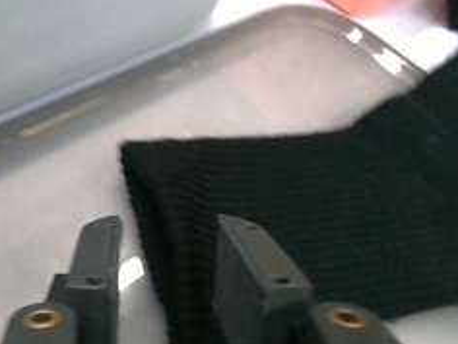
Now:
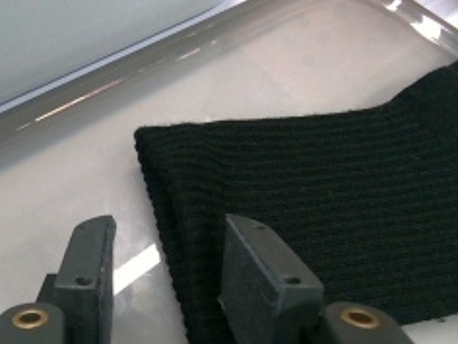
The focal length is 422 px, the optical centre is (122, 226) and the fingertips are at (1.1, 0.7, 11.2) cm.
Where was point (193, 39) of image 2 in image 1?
[173, 61]
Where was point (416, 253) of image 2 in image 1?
[372, 262]
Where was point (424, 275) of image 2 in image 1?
[379, 281]
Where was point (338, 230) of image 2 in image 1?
[304, 240]
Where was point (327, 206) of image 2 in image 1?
[293, 219]
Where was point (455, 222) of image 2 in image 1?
[406, 234]
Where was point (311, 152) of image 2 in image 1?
[280, 168]
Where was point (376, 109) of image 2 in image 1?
[339, 131]
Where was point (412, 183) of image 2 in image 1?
[369, 199]
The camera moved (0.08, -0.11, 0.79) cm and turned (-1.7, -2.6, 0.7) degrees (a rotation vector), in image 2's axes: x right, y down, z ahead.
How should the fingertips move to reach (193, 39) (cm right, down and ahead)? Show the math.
In image 1: (173, 61)
Lens distortion: small
With the camera's turn undone = (173, 61) rotated by (1.7, 2.6, -0.7) degrees = (191, 45)
Disparity in y = 45 - 39 = 6 px, too small to triangulate
Estimated depth ~ 16.9 cm
Right of the camera = (x - centre x) * depth / focal length = (193 - 122) * 16.9 / 422 = 2.8 cm
Down from the camera = (y - centre y) * depth / focal length = (39 - 226) * 16.9 / 422 = -7.5 cm
Offset = (right, down, depth) - fingertips = (2.8, -7.5, 16.9) - (1.1, 0.7, 11.2) = (1.7, -8.2, 5.7) cm
Would closing now pinch that exact spot? no
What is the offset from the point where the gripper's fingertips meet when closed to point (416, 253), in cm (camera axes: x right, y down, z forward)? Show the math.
In image 1: (372, 262)
Lens distortion: small
With the camera's turn undone = (372, 262) rotated by (1.7, 2.6, -0.7) degrees = (398, 247)
Disparity in x = 398 - 416 = -18 px
Pixels from centre = 398 - 122 = 276 px
Depth = (focal length * move right - pixels from centre * move ahead) / disparity = (422 * 0.08 - 276 * 0.79) / (-18) = (33.76 - 218.04) / (-18) = -184.28 / (-18) = 10.2 cm
Right of the camera = (x - centre x) * depth / focal length = (416 - 122) * 10.2 / 422 = 7.1 cm
Down from the camera = (y - centre y) * depth / focal length = (253 - 226) * 10.2 / 422 = 0.7 cm
Offset = (right, down, depth) - fingertips = (7.1, 0.7, 10.2) - (1.1, 0.7, 11.2) = (6.0, 0.0, -1.0) cm
Would closing now pinch that exact spot? no
